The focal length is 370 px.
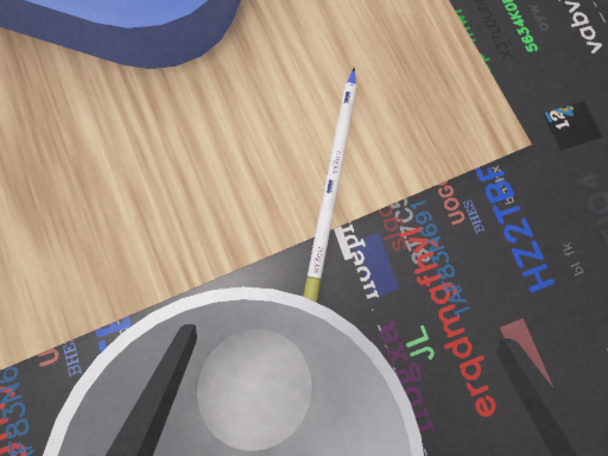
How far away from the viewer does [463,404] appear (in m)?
0.188

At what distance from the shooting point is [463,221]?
209 millimetres

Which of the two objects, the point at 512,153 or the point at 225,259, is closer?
the point at 225,259

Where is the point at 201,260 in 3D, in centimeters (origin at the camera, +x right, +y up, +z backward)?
(-5.3, -1.7, -18.9)

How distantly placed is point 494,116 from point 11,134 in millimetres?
273

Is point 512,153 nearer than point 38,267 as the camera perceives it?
No

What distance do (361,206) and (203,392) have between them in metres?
0.124

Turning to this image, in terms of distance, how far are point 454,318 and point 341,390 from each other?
0.303ft

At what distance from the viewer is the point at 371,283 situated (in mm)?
197

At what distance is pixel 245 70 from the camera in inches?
8.41

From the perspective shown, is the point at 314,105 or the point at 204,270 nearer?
the point at 204,270

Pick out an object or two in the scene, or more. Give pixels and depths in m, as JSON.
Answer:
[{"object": "cup", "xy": [247, 384], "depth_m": 0.176}, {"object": "pen", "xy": [330, 190], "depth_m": 0.195}]

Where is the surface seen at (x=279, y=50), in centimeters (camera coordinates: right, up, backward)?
(-1.5, 10.6, -21.8)

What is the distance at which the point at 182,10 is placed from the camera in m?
0.182

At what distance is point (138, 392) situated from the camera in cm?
11.3

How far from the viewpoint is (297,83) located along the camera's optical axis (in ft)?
0.705

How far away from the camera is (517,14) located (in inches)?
9.57

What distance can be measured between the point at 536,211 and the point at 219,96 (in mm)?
196
